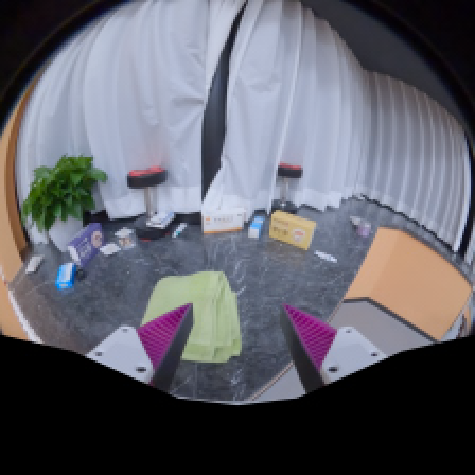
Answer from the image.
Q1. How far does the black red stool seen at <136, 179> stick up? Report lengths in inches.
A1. 10.3

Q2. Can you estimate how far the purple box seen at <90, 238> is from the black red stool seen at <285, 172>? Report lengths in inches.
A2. 34.7

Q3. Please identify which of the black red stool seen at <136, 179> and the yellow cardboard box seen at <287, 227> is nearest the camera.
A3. black red stool

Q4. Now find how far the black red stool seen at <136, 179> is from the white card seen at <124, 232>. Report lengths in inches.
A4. 11.1

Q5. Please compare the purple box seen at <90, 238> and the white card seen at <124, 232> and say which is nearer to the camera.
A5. purple box

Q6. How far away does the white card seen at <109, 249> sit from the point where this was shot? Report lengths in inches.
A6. 23.4

